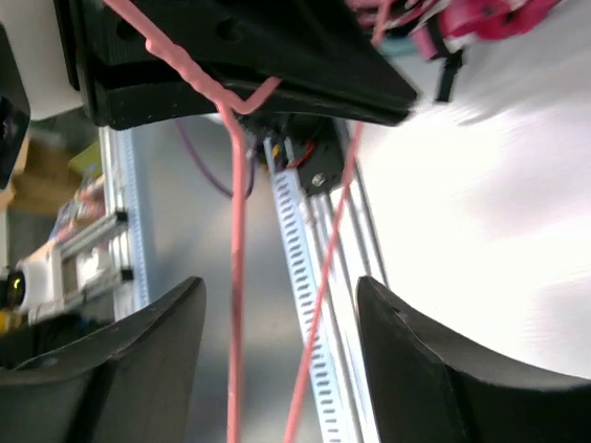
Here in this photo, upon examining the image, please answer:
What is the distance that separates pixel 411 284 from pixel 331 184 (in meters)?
0.154

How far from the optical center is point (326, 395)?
49.7 cm

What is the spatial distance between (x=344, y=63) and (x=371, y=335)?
10.0 cm

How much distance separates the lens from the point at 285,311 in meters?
0.551

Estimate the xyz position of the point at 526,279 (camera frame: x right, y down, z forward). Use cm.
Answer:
(21.3, 5.3, 37.7)

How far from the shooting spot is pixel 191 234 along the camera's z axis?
69.4 centimetres

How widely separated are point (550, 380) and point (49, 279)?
3.399ft

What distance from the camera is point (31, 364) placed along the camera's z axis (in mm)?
72

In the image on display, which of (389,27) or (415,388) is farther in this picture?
(389,27)

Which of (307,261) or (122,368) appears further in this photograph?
(307,261)

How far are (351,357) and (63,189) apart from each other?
2.327 m

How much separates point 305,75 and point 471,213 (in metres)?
0.315

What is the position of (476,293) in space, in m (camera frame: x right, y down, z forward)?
(0.178, 0.071, 0.403)

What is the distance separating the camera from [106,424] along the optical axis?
0.066 metres

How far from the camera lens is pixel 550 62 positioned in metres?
0.380

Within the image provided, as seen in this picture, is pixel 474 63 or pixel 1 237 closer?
pixel 474 63

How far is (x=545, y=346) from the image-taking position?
362mm

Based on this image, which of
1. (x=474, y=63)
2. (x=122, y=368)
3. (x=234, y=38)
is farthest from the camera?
(x=474, y=63)

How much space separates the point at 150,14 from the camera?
0.415ft

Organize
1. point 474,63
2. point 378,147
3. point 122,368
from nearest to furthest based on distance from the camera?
point 122,368 < point 474,63 < point 378,147

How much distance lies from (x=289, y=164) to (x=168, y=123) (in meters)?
0.331

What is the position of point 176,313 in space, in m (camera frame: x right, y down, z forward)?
(-0.031, 0.024, 0.107)

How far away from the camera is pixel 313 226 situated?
20.90 inches
